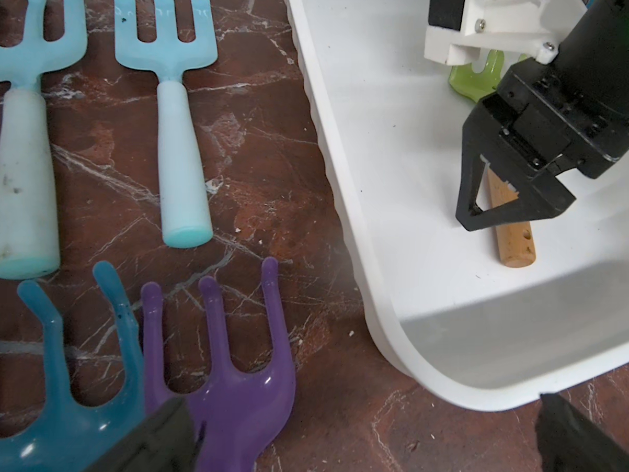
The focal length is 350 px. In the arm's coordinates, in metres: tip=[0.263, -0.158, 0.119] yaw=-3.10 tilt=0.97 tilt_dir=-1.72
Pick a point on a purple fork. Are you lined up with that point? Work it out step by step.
Purple fork: pixel (242, 404)
Spot straight below the gripper: (309, 409)
Error right in the picture ≈ -0.035 m
Error up in the picture ≈ 0.002 m
Picture right, in the arm's axes = (cos(yaw), sin(yaw)) = (cos(-3.10), sin(-3.10)) = (-0.999, -0.042)
Picture up, in the arm's axes = (-sin(yaw), cos(yaw)) = (0.042, -0.999)
Move = error right * picture right + error up * picture up = -0.035 * (-0.999, -0.042) + 0.002 * (0.042, -0.999) = (0.035, -0.001) m
New position = tip + move = (0.263, -0.158) + (0.035, -0.001) = (0.298, -0.159) m
Distance to move = sqrt(0.035^2 + (-0.001)^2) = 0.035 m
Lined up (within 0.02 m)? 0.035 >= 0.02, so no
